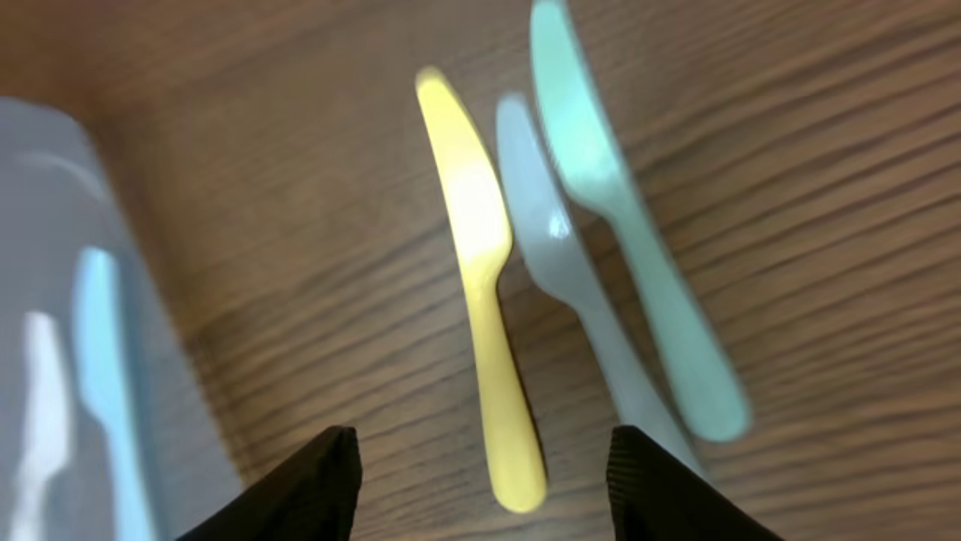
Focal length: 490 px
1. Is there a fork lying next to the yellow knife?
No, only other knives.
2. Would you say the green knife near (631, 257) is less than 5 centimeters from the gripper's fingertips? Yes or no?
No.
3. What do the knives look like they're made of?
They seem to be made of plastic.
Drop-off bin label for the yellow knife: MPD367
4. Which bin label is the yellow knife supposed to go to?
MPD367
5. How far off is the grey knife near (577, 301) from whoever took this picture, in cm?
18.7
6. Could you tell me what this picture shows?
Three knives in yellow, grey and pale green lie on a brown wood-grain surface between two black gripper fingers, with two more knives on a grey tray-like object at the left.
